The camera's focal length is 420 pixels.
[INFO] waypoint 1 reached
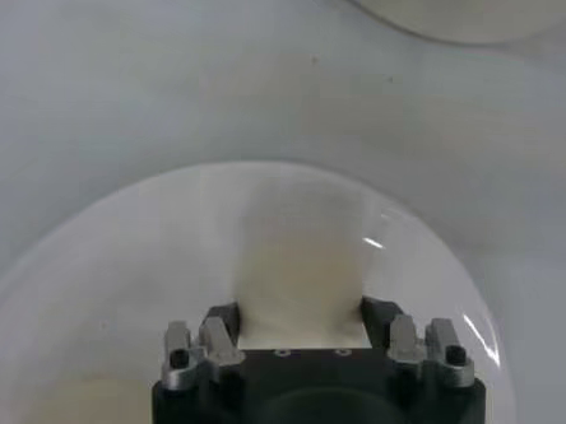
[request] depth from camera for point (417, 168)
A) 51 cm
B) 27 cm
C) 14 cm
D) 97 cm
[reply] B
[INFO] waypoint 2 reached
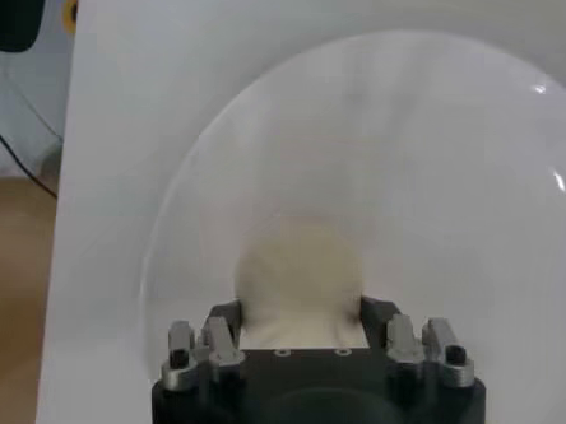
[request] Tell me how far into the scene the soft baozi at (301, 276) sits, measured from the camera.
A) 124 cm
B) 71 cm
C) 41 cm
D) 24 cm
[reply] D
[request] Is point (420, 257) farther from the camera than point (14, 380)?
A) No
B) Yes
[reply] A
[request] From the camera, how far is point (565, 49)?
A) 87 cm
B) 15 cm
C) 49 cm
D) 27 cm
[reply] D
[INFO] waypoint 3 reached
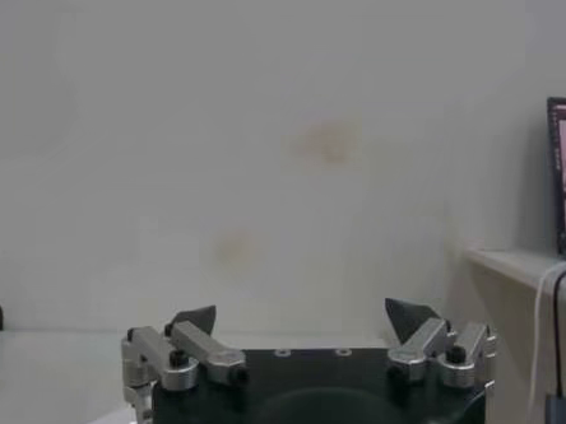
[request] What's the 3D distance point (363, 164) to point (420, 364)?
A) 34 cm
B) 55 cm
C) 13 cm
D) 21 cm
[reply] B
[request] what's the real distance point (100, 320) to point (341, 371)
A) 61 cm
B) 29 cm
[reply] A
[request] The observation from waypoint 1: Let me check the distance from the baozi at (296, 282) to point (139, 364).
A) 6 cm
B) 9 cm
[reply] B
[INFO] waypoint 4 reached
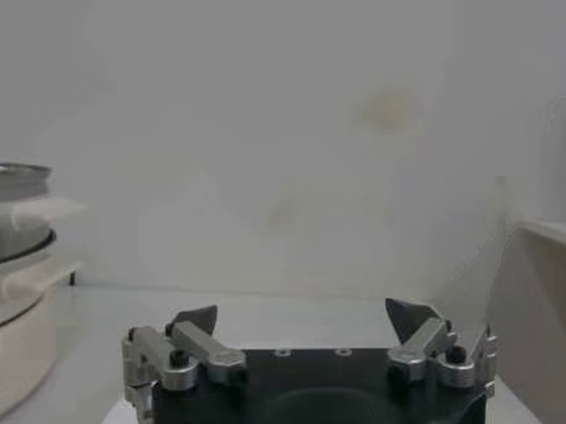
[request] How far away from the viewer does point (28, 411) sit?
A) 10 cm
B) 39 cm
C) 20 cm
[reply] B
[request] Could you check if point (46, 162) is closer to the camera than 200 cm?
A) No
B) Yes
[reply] B
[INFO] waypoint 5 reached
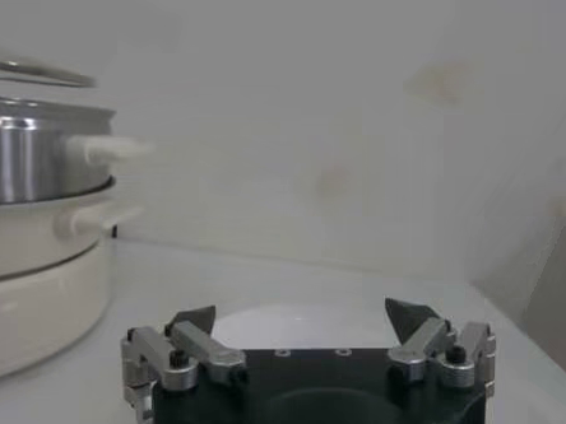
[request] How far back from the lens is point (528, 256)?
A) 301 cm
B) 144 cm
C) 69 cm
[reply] C
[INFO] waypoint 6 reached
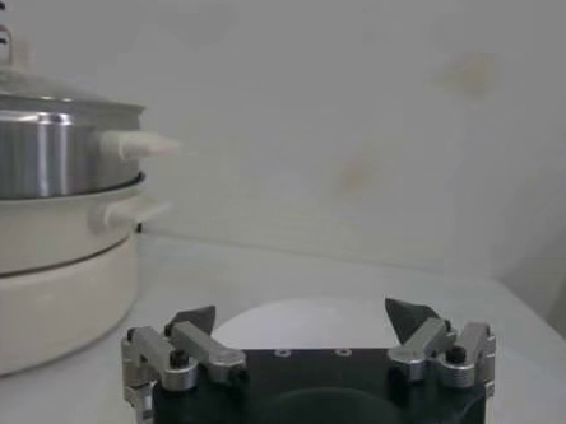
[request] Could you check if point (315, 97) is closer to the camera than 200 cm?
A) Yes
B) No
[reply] A
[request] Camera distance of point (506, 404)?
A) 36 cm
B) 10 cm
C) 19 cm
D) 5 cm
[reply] A
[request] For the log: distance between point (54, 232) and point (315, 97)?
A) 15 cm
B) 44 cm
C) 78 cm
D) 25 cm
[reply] B
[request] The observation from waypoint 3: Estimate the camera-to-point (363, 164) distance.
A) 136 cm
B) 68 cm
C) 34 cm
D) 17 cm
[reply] B
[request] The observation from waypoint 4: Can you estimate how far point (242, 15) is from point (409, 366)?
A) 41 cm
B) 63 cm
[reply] B
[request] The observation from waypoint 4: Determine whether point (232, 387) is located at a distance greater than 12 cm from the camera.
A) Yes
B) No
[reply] A
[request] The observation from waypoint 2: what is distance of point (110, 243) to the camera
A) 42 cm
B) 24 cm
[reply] B
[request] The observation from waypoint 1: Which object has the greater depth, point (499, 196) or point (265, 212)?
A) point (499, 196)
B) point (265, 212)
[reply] A
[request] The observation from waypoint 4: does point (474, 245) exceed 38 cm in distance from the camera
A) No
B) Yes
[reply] B
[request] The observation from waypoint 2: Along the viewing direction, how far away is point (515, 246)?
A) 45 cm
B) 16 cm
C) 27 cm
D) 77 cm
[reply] C
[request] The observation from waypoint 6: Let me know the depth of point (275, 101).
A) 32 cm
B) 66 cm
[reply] B
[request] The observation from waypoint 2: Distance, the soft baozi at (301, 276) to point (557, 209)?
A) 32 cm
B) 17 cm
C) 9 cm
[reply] B
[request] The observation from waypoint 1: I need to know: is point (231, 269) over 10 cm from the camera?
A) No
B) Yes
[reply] B
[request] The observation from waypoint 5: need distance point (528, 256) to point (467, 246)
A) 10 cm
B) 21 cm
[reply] A
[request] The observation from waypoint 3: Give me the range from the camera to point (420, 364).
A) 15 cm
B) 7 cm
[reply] A
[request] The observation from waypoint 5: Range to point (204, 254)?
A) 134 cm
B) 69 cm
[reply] B
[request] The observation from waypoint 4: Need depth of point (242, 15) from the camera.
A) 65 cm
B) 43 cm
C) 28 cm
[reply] A
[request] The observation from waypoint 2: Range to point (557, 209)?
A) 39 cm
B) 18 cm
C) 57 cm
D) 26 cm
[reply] D
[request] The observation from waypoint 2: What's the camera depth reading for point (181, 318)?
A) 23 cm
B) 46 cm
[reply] A
